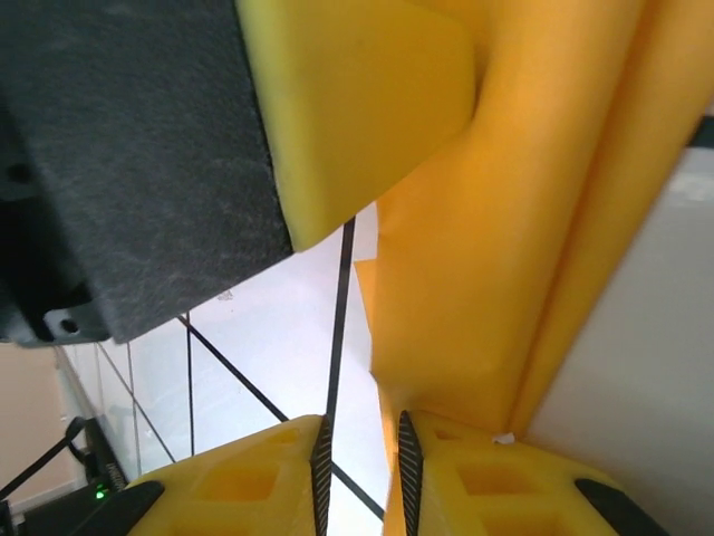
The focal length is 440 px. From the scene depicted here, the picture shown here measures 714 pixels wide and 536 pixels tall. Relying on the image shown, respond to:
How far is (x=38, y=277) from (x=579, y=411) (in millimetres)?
93

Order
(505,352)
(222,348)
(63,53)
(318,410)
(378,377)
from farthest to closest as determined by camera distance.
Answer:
(222,348) > (318,410) > (378,377) > (505,352) > (63,53)

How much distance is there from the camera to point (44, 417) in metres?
0.61

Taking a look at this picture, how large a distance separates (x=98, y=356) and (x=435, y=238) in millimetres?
375

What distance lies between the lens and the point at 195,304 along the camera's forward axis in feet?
0.21

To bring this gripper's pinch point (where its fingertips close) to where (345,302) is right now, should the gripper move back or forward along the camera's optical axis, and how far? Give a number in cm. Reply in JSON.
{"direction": "forward", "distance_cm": 1.9}

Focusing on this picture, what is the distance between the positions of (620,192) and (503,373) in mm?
36

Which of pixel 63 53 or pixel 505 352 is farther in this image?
pixel 505 352

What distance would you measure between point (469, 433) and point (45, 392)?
27.68 inches

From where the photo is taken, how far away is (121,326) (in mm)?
67

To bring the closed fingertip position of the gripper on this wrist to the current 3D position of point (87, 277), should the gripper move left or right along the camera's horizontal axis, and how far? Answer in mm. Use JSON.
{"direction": "left", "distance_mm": 41}

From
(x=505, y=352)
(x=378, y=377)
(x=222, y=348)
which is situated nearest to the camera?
(x=505, y=352)

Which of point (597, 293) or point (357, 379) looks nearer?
point (597, 293)

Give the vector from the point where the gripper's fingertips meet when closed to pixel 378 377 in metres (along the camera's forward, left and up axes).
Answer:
(0.012, -0.003, 0.009)

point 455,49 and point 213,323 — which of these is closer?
point 455,49

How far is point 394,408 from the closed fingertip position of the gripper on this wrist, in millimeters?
12

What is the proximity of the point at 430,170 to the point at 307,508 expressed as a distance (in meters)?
0.06

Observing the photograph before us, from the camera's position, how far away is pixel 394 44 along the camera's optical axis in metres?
0.06

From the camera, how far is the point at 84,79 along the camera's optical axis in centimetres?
5.0

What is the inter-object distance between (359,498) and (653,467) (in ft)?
0.26

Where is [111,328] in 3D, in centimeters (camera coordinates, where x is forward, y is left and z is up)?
(6.7, 3.8, -0.9)

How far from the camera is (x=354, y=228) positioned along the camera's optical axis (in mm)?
105

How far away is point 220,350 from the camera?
17.6 cm

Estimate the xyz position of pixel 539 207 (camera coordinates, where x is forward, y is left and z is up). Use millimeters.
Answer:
(66, -28, 10)

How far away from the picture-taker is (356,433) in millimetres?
118

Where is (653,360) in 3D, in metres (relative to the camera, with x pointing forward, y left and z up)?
(0.063, -0.043, -0.013)

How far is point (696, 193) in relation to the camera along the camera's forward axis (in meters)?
0.06
